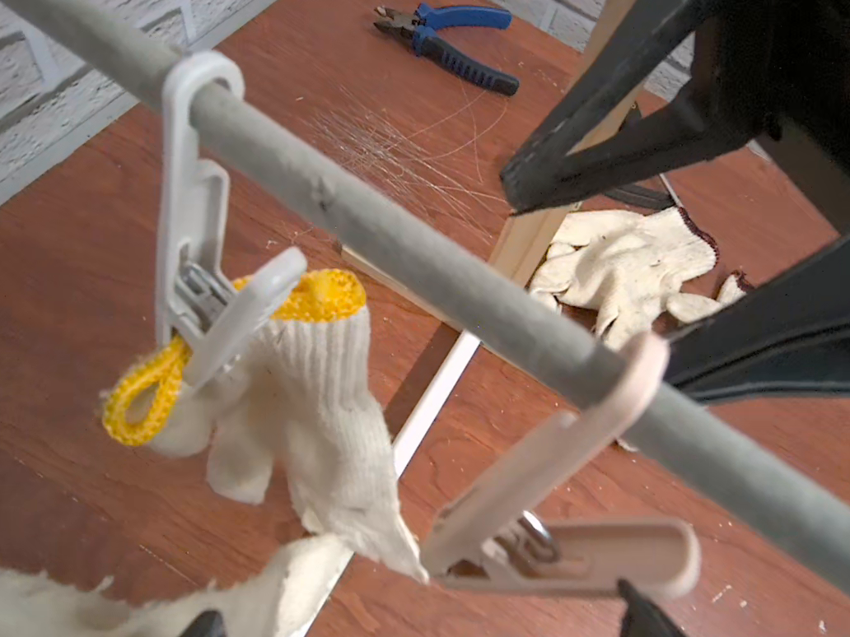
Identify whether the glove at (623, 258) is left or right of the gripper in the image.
Right, as far as I can tell.

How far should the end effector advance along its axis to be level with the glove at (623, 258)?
342 mm.

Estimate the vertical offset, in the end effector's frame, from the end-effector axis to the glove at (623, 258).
It's 74 mm down.

